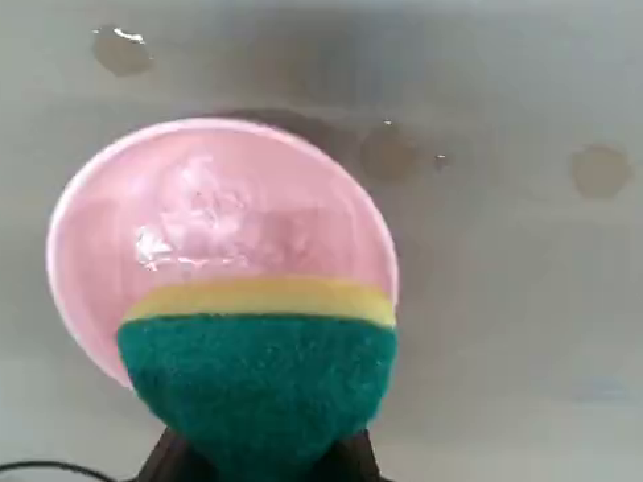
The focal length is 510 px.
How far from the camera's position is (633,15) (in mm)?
205

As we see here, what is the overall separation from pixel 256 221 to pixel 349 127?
5.8 cm

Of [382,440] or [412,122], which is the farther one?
[382,440]

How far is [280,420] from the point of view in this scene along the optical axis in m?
0.117

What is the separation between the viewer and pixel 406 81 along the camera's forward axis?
21.6cm

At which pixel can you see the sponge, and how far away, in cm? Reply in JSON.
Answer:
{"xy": [258, 390], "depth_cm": 11.6}

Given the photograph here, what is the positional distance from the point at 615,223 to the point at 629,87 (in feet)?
0.203

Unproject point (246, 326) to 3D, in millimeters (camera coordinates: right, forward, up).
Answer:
(-17, 115, -20)

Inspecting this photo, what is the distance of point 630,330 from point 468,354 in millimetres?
84

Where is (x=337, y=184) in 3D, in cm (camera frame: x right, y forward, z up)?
(0.6, 19.3, 2.1)

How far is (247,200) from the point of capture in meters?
0.204

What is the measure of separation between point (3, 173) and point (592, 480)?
0.382 m

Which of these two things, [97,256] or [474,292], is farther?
[474,292]

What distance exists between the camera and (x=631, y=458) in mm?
314

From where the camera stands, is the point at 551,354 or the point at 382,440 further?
the point at 382,440

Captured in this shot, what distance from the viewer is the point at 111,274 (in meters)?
0.211

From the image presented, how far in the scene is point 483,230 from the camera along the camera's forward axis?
24.5 cm

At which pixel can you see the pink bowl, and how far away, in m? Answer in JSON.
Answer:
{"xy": [221, 218], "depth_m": 0.208}

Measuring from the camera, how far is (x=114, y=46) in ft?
0.688
